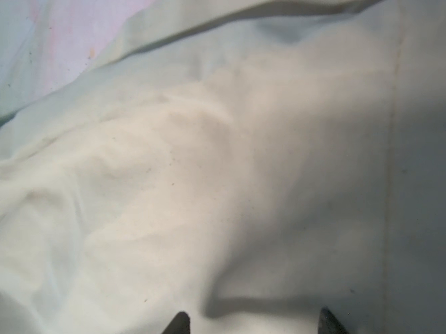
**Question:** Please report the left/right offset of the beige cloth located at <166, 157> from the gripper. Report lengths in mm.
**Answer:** 38 mm to the left to line up with the beige cloth located at <166, 157>.

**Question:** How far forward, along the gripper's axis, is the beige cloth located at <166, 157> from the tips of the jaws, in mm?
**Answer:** 43 mm from the fingertips.

